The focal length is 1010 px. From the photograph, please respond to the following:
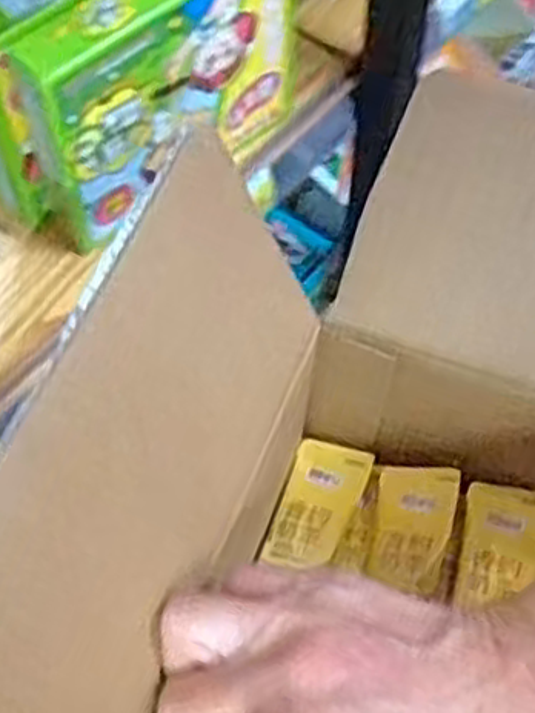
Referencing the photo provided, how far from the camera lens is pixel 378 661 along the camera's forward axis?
289 millimetres

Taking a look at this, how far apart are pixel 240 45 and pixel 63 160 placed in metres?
0.128

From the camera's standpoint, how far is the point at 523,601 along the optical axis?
1.025ft

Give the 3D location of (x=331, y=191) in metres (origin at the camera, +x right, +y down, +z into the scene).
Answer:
(0.056, -0.146, 0.927)

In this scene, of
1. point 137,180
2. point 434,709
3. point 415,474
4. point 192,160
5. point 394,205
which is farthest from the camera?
point 137,180

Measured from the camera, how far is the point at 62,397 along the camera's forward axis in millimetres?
311

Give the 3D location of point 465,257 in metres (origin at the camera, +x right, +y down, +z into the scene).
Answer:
(0.076, -0.038, 0.405)

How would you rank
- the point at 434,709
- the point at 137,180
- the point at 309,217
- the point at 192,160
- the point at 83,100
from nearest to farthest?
the point at 434,709, the point at 192,160, the point at 83,100, the point at 137,180, the point at 309,217

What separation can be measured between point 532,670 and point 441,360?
15.3 centimetres

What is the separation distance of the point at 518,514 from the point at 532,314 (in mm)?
95

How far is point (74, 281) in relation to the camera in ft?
2.047

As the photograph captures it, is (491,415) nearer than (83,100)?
Yes

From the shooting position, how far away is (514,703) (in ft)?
0.942

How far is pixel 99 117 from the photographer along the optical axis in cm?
56.3

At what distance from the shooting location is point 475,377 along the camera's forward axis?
41.6 cm

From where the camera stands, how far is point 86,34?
538 millimetres

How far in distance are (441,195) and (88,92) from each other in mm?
233

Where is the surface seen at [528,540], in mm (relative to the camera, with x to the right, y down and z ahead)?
(112, 80, 438)

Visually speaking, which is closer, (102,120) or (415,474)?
(415,474)

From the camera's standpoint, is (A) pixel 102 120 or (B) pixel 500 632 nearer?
(B) pixel 500 632

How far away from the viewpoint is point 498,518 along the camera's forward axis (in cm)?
44.4

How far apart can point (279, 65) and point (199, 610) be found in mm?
425
